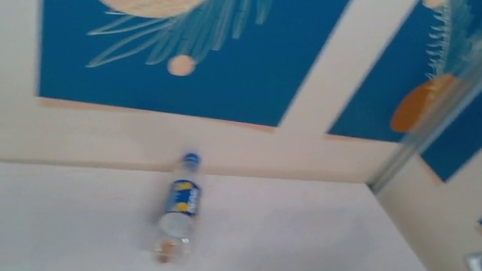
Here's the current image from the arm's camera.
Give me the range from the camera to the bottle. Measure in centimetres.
54.0 cm
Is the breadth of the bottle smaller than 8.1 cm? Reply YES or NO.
YES
